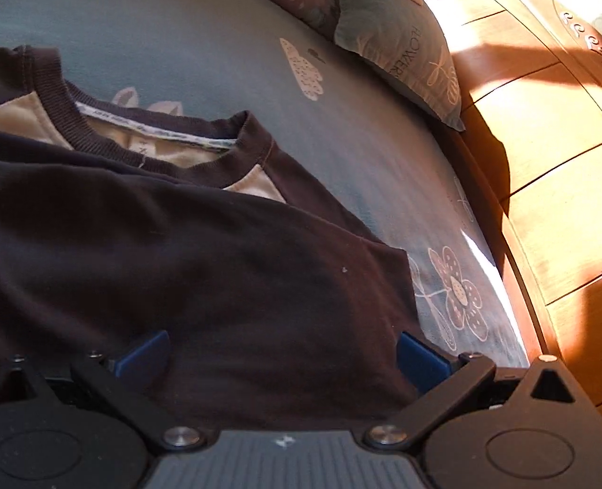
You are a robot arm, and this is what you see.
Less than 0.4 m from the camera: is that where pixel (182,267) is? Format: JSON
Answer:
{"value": true}
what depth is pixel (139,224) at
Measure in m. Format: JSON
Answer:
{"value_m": 0.150}
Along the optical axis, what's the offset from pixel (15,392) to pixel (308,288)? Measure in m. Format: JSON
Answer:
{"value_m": 0.139}
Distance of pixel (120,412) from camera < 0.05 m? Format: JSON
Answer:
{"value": false}
